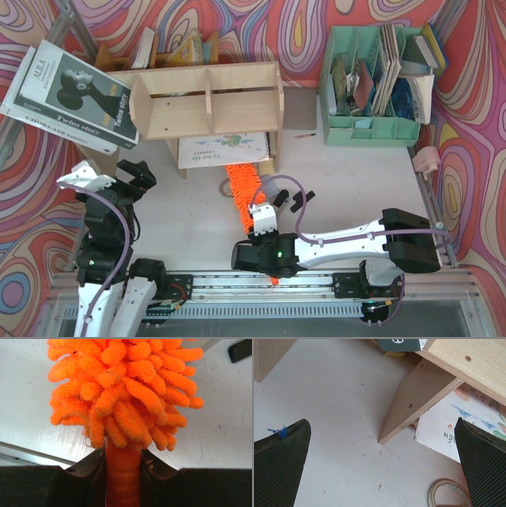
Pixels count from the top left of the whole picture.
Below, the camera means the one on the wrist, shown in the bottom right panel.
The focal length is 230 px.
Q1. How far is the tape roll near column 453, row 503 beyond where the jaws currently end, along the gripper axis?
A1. 0.046 m.

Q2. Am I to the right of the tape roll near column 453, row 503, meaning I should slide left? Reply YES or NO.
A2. NO.

